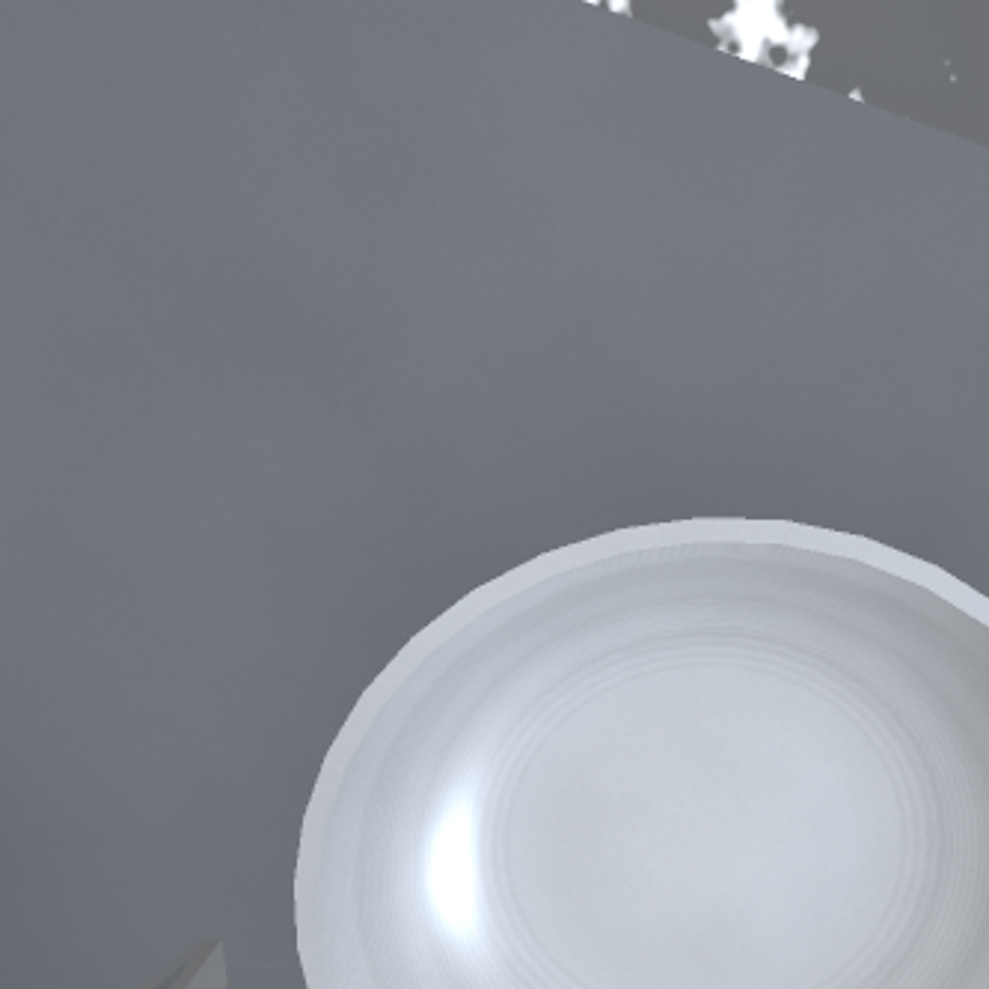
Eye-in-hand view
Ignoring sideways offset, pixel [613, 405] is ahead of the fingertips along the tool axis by 3 centimeters.
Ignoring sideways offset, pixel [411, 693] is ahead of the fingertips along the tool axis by 1 centimeter.
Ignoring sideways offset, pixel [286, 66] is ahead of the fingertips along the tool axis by 3 centimeters.
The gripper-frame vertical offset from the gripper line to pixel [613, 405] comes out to 7 centimeters up.
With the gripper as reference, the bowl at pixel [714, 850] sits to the right.
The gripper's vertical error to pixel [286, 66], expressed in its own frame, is 11 centimeters up.
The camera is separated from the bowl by 16 centimeters.
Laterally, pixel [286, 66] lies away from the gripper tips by 5 centimeters to the left.
